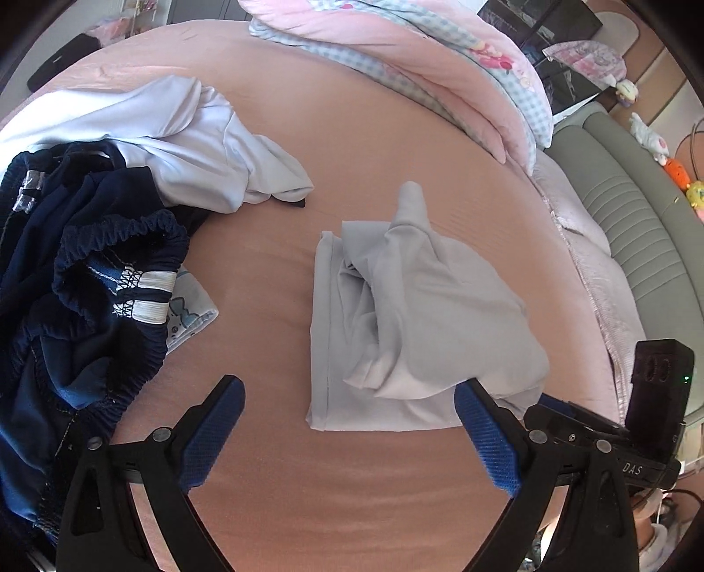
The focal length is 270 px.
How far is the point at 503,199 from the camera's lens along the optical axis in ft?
1.517

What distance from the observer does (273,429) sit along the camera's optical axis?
0.136 meters

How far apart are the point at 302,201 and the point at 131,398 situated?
19.6cm

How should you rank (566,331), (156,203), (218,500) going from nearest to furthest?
1. (218,500)
2. (156,203)
3. (566,331)

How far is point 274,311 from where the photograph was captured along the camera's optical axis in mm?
172

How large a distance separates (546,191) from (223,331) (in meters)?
0.992

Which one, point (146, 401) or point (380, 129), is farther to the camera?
point (380, 129)

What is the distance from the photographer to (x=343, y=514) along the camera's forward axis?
124 millimetres

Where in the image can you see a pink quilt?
(418, 53)

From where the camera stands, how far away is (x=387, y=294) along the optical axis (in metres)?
0.125

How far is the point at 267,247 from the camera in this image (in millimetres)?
192

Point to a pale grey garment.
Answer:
(418, 326)

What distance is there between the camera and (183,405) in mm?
121

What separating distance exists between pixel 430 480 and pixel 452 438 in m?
0.038

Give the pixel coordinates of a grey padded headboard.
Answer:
(638, 228)

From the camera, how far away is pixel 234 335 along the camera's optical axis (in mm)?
154

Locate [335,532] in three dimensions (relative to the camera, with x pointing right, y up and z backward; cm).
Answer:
(-0.8, -13.6, -11.6)

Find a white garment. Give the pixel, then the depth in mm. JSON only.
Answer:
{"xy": [176, 132], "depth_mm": 147}

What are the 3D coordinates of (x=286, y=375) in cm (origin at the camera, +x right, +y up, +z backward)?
(-3.7, -4.5, -15.6)

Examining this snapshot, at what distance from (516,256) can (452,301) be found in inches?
12.10

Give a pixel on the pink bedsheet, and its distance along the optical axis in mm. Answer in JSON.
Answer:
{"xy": [272, 264], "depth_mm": 187}

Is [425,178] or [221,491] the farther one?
[425,178]
